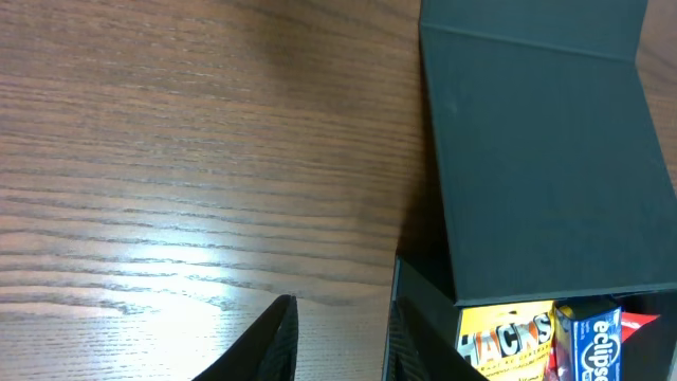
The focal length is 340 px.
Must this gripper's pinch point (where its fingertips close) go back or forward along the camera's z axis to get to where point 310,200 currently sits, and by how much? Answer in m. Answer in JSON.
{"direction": "forward", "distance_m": 0.142}

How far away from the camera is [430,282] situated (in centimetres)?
21.5

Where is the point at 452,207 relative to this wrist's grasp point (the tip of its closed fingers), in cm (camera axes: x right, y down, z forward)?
(6.5, -2.4, 10.6)

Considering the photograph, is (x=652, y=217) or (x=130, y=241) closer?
(x=130, y=241)

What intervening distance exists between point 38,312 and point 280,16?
233mm

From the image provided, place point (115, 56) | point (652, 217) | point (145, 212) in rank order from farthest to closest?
point (652, 217) → point (145, 212) → point (115, 56)

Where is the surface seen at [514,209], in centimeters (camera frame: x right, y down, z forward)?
(10.7, 1.1, 21.2)

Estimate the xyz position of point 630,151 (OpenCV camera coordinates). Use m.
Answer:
(0.219, -0.029, 0.257)

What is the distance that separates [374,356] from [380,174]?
0.150 meters

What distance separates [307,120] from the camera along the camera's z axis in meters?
0.226

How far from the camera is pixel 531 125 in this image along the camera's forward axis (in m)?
0.236

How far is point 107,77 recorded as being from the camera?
192 millimetres

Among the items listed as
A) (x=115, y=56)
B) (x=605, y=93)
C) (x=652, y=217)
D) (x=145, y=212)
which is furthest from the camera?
(x=605, y=93)

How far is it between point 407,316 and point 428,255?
0.645ft

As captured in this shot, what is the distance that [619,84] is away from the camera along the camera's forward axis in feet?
0.897

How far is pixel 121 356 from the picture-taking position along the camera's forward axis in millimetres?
225

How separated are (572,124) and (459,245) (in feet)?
0.454

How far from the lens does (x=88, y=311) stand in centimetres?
21.4

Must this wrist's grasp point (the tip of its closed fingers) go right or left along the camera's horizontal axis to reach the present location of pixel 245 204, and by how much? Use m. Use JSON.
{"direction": "left", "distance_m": 0.062}

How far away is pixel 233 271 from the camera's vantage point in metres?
0.233

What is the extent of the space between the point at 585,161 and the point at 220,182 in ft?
0.825

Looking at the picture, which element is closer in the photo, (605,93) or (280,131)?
(280,131)

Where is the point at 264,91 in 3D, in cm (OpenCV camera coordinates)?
(-4.8, -6.2, 21.6)

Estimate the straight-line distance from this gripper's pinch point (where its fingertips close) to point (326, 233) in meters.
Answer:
0.151

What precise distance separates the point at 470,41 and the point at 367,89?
8.3 centimetres

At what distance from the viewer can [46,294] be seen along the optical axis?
20.6 centimetres

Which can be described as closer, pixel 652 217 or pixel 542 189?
pixel 542 189
